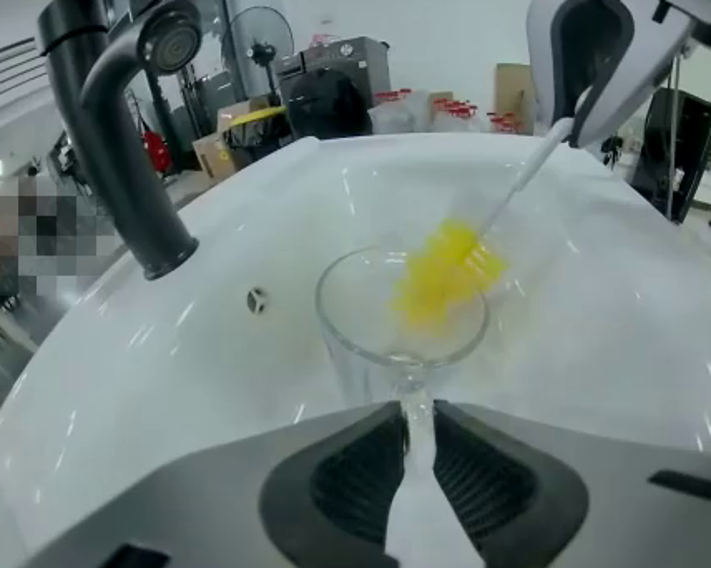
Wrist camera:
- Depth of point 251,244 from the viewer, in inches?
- Roughly 7.2 inches from the viewpoint.
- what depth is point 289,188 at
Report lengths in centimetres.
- Maybe 24.0 centimetres.
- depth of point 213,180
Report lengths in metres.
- Depth: 2.451 metres.
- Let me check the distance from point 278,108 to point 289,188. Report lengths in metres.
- Best guess: 2.018 metres.
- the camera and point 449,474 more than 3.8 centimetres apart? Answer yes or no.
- yes
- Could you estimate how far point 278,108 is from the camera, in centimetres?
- It's about 172.2 centimetres away.
